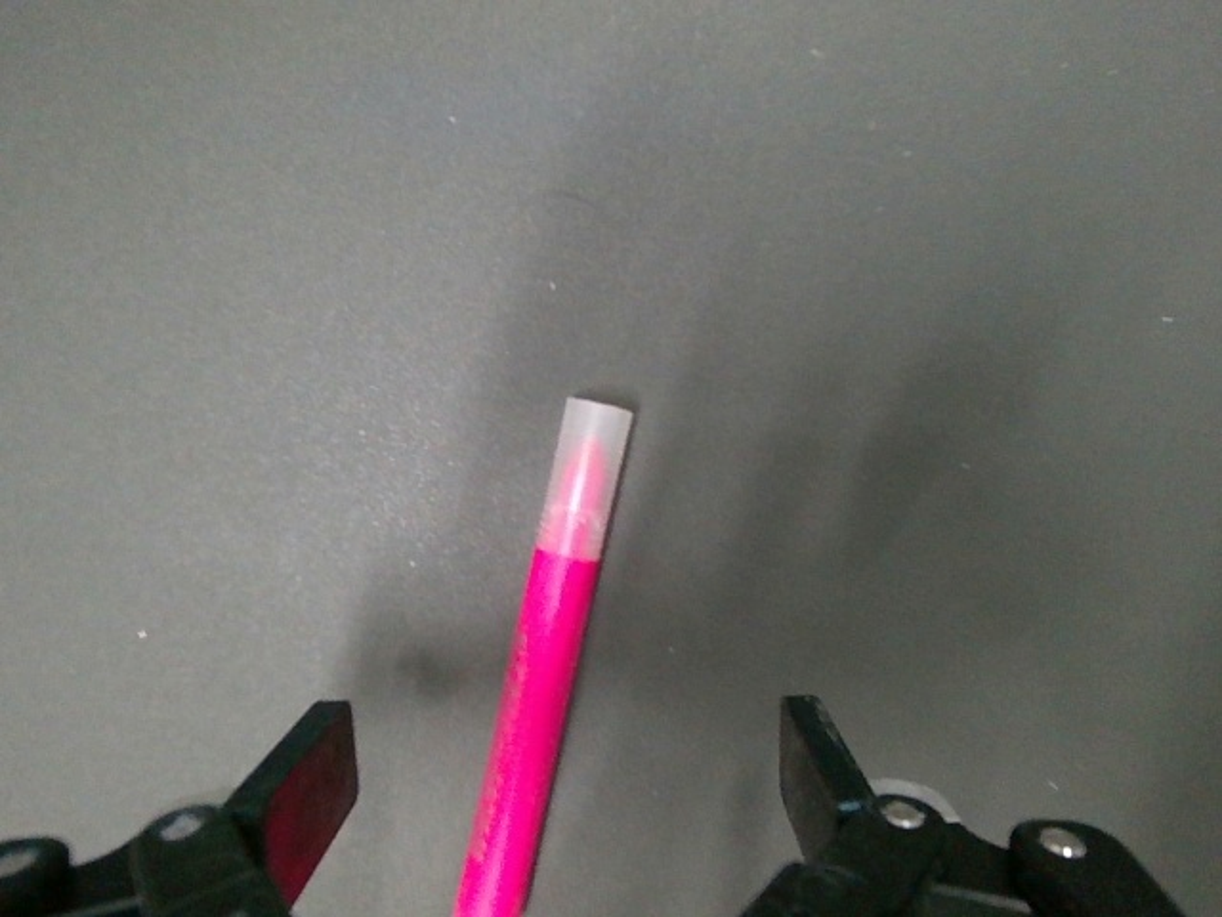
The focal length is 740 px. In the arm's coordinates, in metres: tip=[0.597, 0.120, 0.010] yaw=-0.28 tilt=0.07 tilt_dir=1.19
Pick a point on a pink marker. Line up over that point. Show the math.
Pink marker: pixel (545, 679)
Spot straight below the gripper: (573, 727)
Offset right in the image ≈ -0.005 m
Offset up in the image ≈ 0.014 m
Image right, in the arm's axes = (cos(yaw), sin(yaw)) = (cos(-0.28), sin(-0.28)) = (0.961, -0.276)
Image up, in the arm's axes = (-sin(yaw), cos(yaw)) = (0.276, 0.961)
Move = offset right · image right + offset up · image up = -0.005 · (0.961, -0.276) + 0.014 · (0.276, 0.961) = (-0.001, 0.015) m
Goal = tip + move = (0.597, 0.120) + (-0.001, 0.015) = (0.596, 0.135) m
Distance to move = √((-0.001)² + 0.015²) = 0.015 m
Already lined up (within 0.02 m)? 0.015 < 0.02, so yes
